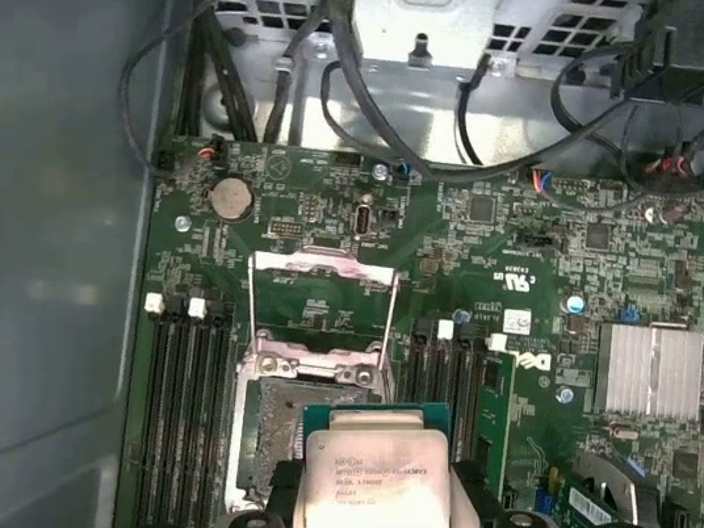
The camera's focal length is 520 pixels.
1. Say whether the surface at column 382, row 175 is located less than 44 cm from the camera that shot this. Answer yes or no.
yes
2. Say the depth of the cpu at column 376, row 503.
roughly 15.1 cm
3. Depth to the surface at column 283, row 175, please.
roughly 26.0 cm
4. Tell me the distance between the camera and the surface at column 271, row 445.
roughly 24.7 cm
5. Measure the straight-line distance from the cpu at column 376, row 503 to the surface at column 227, row 327.
roughly 12.7 cm
